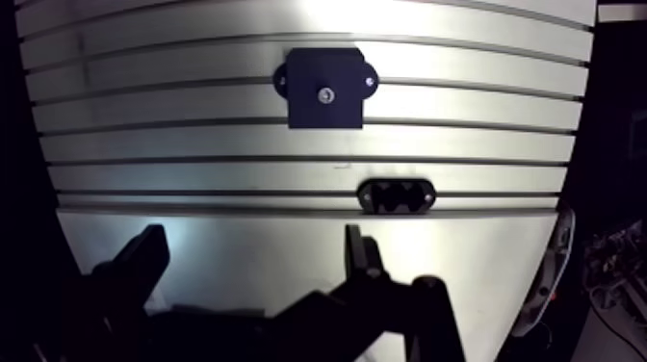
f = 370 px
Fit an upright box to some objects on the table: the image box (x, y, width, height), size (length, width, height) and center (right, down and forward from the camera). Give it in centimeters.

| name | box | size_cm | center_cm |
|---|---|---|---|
| dark blue square block | [274, 48, 104, 81] | [11.3, 7.7, 7.6] | [0.4, -10.2, 37.7] |

